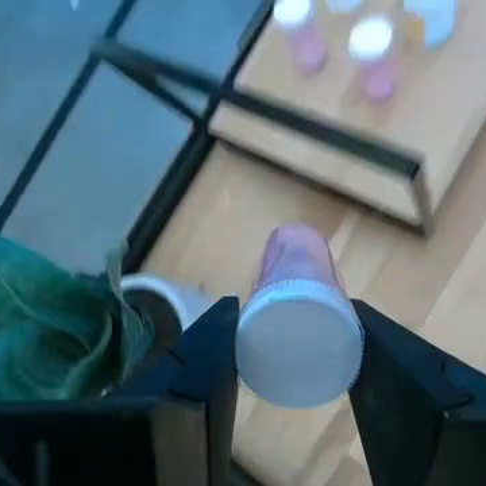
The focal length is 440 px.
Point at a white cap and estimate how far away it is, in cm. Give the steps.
Location: (299, 342)
Endpoints: (299, 280), (299, 407)
Size in pixels = 407 - 280 = 127 px
Real size ≈ 2.6 cm
Depth = focal length × real size / size in pixels = 440 × 2.6 / 127 = 9.0 cm
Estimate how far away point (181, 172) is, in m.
0.415
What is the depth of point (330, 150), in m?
0.337
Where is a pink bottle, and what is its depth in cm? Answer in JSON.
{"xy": [308, 61], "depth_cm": 34.5}
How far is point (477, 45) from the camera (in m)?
0.314
